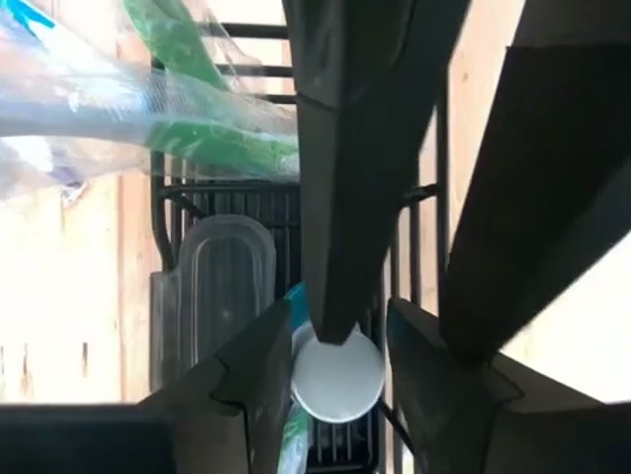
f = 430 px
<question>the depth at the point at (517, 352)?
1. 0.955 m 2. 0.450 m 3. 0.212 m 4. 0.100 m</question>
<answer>3.</answer>
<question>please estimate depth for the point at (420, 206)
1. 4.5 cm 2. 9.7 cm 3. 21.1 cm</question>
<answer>3.</answer>
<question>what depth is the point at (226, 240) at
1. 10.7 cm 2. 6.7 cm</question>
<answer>1.</answer>
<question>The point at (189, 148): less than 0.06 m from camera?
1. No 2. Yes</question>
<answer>1.</answer>
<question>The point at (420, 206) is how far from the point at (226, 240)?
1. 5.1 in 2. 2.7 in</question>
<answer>1.</answer>
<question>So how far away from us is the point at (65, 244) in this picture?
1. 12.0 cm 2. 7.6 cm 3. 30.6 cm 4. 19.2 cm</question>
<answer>4.</answer>
